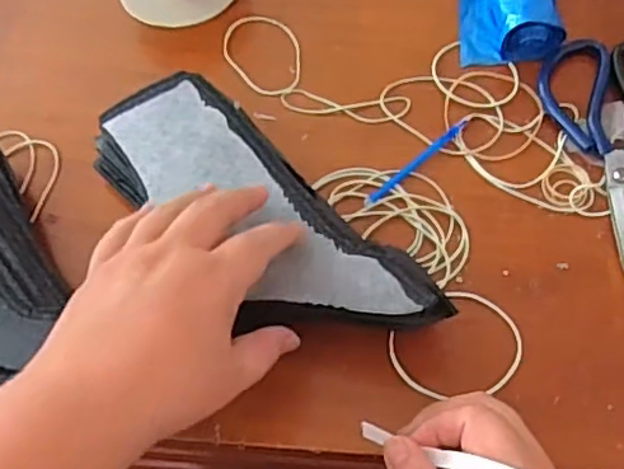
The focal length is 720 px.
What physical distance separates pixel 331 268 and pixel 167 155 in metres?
0.131

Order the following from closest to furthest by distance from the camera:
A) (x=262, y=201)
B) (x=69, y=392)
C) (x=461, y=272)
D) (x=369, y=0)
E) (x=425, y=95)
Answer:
(x=69, y=392), (x=262, y=201), (x=461, y=272), (x=425, y=95), (x=369, y=0)

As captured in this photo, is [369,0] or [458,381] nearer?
[458,381]

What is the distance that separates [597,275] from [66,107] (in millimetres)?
401

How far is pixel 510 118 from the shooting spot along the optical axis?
50.4cm

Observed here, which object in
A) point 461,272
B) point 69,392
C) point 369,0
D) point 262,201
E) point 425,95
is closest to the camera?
point 69,392

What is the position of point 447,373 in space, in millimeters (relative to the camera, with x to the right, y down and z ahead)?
(81, 82, 421)

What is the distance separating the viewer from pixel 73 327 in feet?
1.073

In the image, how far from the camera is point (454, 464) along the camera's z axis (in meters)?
0.329

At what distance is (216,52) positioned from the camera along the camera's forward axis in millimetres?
576

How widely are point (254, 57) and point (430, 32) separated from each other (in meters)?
0.138

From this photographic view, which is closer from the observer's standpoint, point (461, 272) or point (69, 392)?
point (69, 392)

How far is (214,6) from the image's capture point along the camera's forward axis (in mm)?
602

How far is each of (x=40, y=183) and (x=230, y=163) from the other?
161 mm

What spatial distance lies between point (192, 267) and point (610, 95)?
33.4cm

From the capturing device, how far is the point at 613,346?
410mm

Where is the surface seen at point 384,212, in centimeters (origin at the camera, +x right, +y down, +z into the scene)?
(4.9, -1.4, 47.4)

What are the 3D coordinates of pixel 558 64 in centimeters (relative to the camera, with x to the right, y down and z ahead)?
(18.5, -12.8, 51.9)

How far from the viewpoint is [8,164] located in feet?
1.693

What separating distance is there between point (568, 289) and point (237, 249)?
0.694 feet

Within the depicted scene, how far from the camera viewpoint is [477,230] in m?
0.460

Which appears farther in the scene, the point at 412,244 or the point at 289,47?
the point at 289,47

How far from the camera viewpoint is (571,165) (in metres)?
0.477
